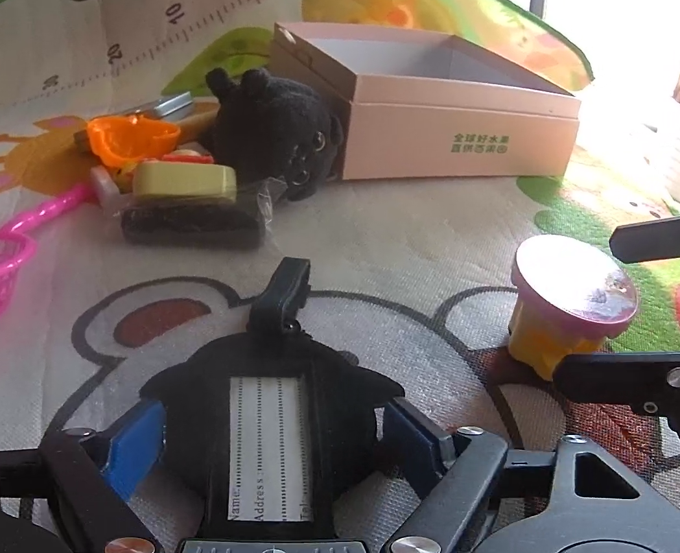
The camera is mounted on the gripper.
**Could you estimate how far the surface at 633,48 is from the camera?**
That's 200.2cm.

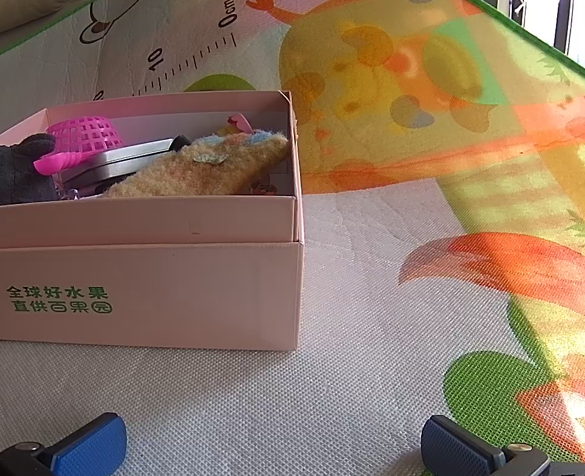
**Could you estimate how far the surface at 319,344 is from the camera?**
That's 18.5cm.

